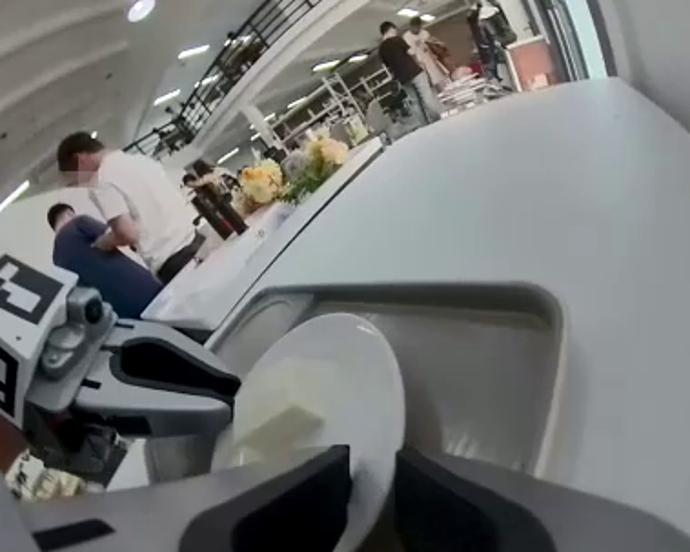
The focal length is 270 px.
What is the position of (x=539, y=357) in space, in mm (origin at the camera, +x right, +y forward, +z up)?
(79, 92, -31)

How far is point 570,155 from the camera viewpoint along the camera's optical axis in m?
0.22

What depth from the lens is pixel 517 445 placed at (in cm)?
7.4

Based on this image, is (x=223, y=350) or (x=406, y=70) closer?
(x=223, y=350)

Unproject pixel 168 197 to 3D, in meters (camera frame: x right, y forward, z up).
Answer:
(-0.748, 1.073, 0.345)

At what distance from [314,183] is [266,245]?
303 millimetres

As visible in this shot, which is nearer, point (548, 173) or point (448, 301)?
point (448, 301)

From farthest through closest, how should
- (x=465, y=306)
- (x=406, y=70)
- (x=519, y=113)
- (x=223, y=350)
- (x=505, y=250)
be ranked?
(x=406, y=70) → (x=519, y=113) → (x=223, y=350) → (x=505, y=250) → (x=465, y=306)

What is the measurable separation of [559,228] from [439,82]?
3.94 metres

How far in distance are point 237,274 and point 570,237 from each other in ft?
1.55

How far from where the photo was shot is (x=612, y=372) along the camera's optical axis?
7.7 cm

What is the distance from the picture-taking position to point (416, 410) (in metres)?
0.11

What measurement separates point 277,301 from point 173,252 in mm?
1046

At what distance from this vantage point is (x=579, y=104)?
1.022 ft

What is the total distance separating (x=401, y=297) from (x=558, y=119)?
38.1cm

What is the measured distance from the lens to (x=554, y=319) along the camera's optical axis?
9.4cm

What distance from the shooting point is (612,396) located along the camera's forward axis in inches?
2.77

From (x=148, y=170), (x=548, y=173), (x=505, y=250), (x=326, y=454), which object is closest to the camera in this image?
(x=326, y=454)

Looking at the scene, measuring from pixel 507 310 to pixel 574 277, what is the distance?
0.05 m

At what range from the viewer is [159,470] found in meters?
0.18

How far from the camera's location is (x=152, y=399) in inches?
5.40

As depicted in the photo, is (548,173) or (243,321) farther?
(243,321)

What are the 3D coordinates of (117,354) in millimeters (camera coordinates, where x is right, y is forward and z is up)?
(-159, 157, -49)
